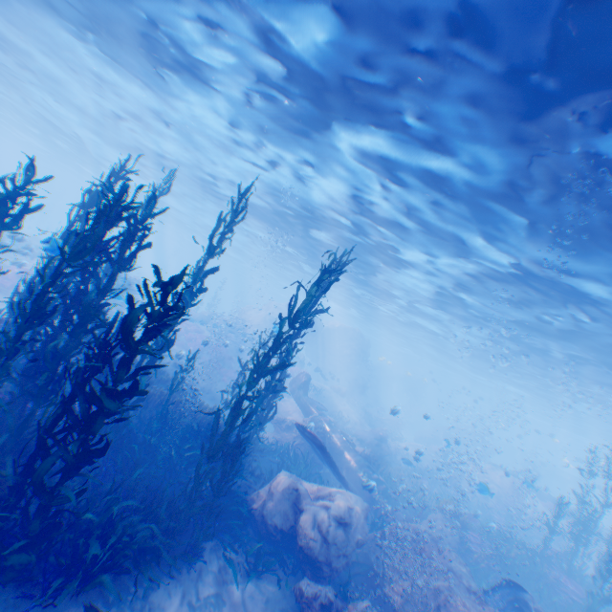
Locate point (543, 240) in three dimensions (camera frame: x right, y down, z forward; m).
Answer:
(8.63, -2.38, 11.12)

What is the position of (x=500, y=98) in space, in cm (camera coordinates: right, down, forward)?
(460, -491, 723)

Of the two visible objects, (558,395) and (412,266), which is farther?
(558,395)

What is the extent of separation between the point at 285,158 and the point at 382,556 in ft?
52.2

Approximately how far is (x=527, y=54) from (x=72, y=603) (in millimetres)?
13113

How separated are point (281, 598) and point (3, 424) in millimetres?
7630

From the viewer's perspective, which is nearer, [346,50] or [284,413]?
[346,50]

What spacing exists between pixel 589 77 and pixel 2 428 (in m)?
14.1

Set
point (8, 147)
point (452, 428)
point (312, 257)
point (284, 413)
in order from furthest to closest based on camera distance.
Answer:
point (8, 147) > point (452, 428) > point (312, 257) > point (284, 413)

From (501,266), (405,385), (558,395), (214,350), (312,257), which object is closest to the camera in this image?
(501,266)

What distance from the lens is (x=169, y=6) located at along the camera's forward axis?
9453 mm

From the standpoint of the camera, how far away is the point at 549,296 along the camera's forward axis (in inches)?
575

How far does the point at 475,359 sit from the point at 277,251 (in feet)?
85.7

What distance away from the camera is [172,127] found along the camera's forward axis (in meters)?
17.4

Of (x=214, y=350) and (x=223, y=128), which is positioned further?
(x=214, y=350)

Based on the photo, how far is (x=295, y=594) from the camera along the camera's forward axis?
22.9 feet

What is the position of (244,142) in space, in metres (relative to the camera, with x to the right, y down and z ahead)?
(-3.04, -8.03, 15.07)

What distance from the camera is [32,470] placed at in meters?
5.08

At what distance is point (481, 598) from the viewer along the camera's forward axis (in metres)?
7.91

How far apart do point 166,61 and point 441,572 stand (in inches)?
778

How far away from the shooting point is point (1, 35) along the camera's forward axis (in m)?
17.1

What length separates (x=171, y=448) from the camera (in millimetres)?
9414

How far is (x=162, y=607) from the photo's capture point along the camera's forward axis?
6012 mm
